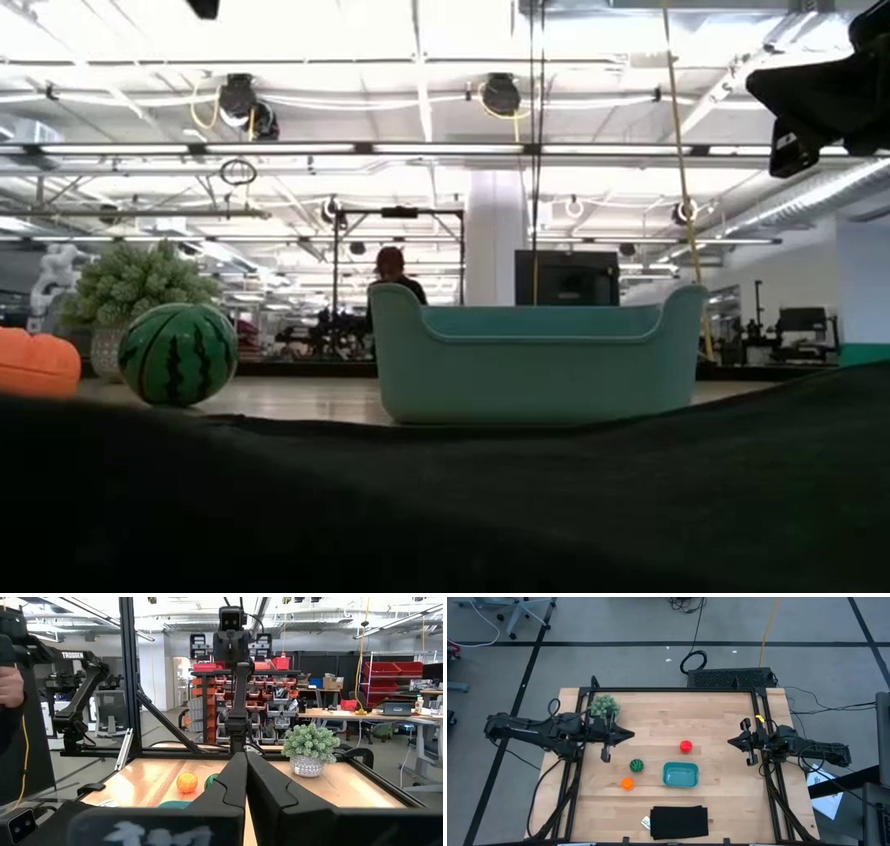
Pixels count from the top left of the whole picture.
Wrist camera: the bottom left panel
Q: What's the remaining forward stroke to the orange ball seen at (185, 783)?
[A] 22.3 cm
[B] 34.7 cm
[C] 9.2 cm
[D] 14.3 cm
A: B
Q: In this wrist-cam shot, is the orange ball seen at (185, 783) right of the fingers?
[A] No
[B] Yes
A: A
